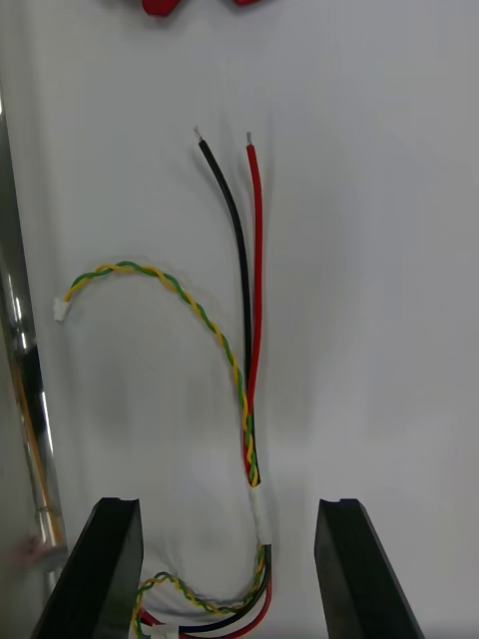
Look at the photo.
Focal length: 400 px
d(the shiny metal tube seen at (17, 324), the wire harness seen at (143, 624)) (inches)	4.6
